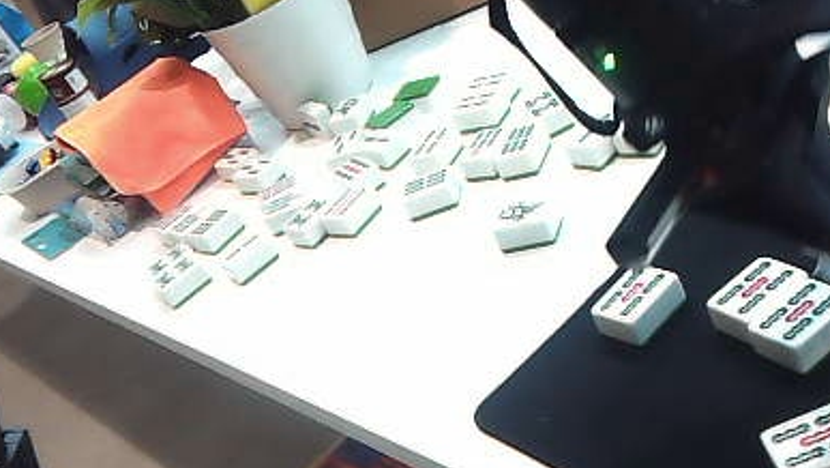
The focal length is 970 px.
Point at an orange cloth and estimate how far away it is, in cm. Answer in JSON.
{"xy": [164, 125], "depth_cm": 100.5}
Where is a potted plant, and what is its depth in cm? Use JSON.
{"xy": [301, 54], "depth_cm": 96.3}
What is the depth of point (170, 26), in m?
0.967
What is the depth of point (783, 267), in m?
0.517
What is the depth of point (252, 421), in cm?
204.1
